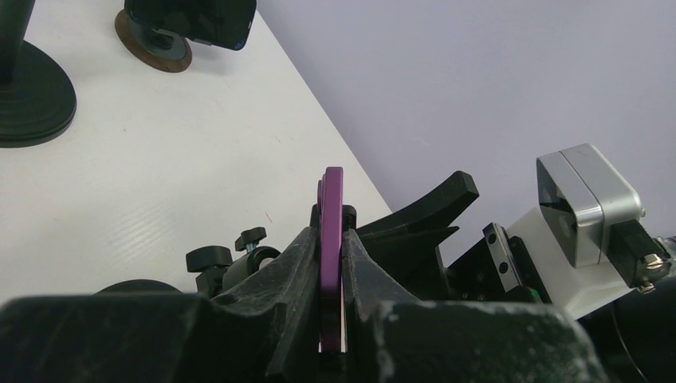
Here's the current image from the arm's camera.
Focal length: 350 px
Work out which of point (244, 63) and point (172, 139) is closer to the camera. point (172, 139)
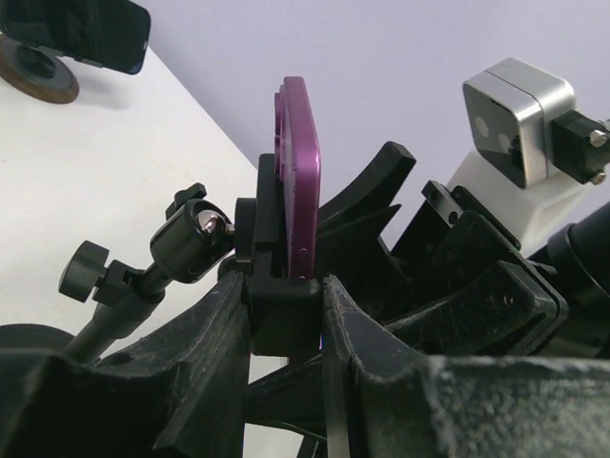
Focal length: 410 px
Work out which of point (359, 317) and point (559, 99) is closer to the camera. point (359, 317)
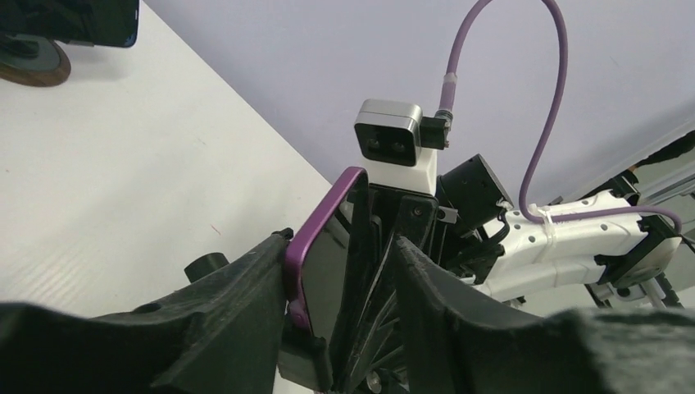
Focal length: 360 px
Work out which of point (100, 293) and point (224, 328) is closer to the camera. point (224, 328)
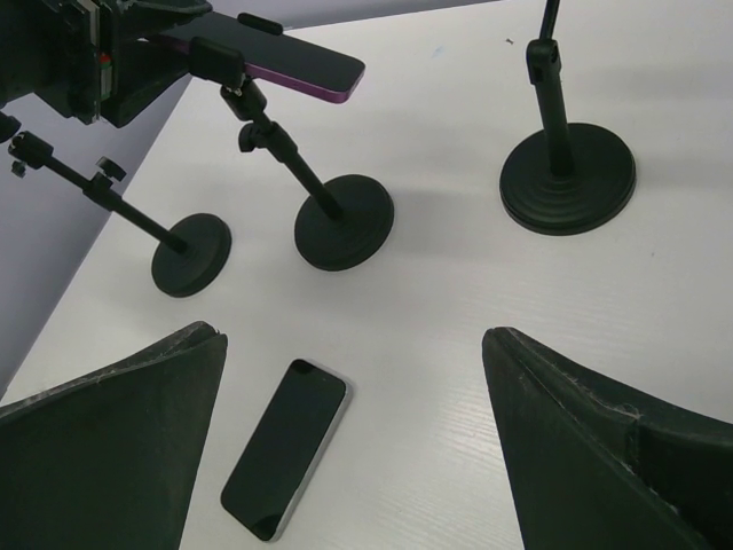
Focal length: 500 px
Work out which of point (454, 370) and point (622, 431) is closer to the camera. point (622, 431)
